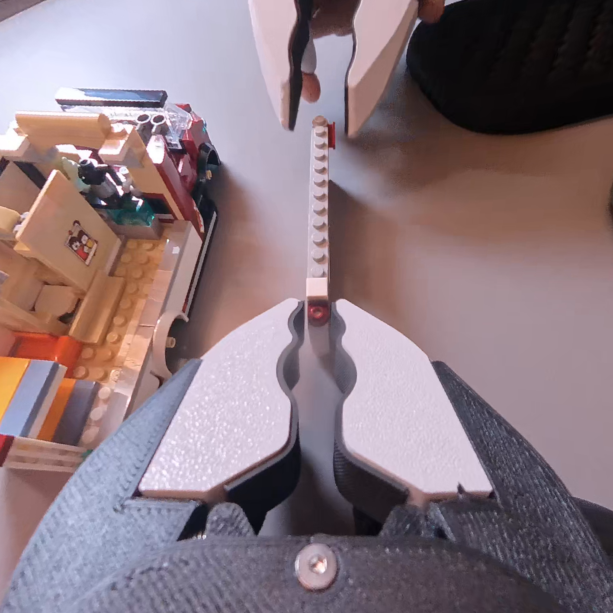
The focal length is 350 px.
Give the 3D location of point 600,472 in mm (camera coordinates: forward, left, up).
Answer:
(128, -115, -65)

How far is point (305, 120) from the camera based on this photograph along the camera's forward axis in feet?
0.788

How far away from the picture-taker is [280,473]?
0.069 meters

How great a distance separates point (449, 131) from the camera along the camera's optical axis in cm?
22.6

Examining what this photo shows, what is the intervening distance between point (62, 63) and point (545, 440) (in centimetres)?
40.8

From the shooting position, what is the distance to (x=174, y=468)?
0.217 feet

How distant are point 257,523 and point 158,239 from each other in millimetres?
144

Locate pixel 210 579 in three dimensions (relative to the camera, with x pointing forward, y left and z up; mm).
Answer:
(46, 13, -38)

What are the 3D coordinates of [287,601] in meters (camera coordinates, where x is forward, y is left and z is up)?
(0.044, 0.002, -0.039)

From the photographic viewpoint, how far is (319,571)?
0.164 ft

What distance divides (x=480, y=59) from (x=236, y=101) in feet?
0.528

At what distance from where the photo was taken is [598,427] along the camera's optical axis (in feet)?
0.445

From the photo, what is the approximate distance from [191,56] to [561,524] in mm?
350

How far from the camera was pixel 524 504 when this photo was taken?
0.058 metres

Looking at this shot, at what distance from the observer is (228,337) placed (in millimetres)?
105

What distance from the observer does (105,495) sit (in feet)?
0.203

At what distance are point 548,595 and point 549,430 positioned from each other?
112 millimetres

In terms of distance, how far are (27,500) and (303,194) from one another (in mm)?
194
